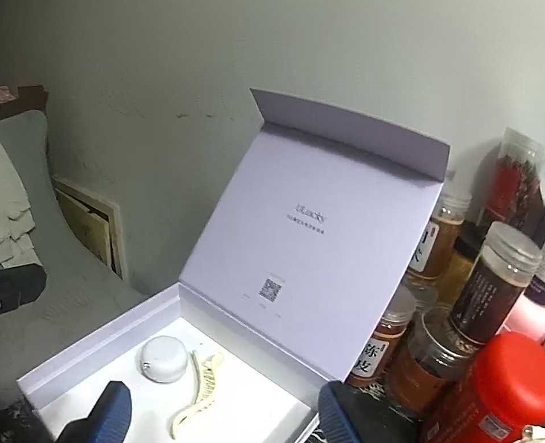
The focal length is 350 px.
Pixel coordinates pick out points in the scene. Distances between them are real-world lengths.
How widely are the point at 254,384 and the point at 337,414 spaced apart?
290mm

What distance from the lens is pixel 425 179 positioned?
1.103 feet

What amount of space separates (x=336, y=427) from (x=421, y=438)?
1.025 ft

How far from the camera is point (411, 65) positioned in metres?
0.402

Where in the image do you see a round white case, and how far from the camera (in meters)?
(164,358), 0.325 meters

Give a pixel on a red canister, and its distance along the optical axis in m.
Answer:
(497, 402), 0.220 m

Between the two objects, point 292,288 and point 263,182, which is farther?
point 263,182

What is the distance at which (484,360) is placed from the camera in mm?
257

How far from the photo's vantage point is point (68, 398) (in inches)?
11.43

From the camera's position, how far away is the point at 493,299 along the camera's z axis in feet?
0.881

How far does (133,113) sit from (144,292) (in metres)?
0.513

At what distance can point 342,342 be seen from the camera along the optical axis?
1.024ft

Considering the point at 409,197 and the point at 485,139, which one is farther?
the point at 485,139

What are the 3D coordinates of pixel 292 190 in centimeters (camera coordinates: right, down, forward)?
(2.2, -3.4, 38.8)

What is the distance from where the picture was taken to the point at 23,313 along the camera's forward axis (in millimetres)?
692

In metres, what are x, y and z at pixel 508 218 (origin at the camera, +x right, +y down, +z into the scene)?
(0.268, -0.018, 0.337)

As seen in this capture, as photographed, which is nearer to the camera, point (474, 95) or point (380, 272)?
point (380, 272)

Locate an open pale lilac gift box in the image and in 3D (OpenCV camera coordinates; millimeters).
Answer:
(90, 355), at (-192, 137, 316)

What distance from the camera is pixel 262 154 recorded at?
1.376 ft

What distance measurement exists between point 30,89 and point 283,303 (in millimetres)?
1117
